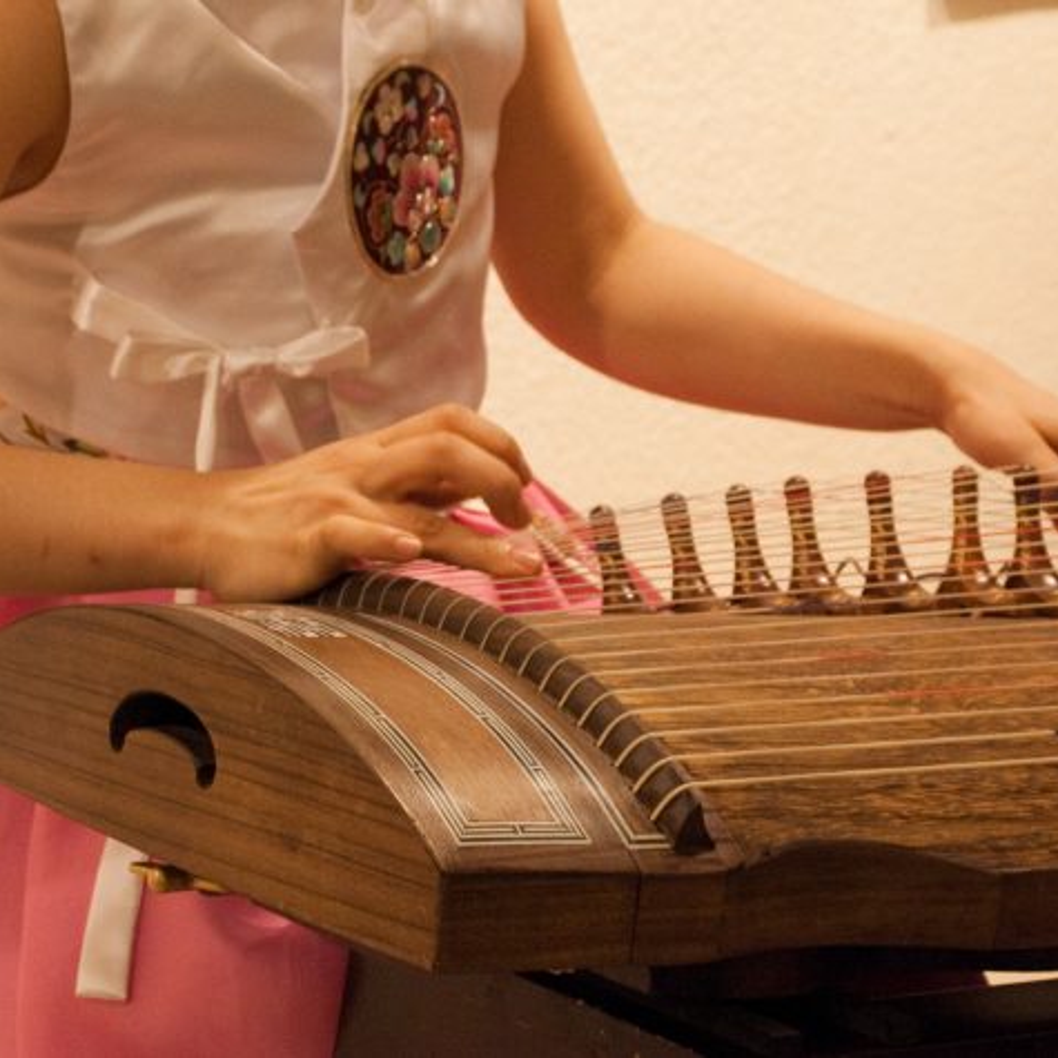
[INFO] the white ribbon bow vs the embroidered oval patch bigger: the white ribbon bow
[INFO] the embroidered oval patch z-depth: 6 feet
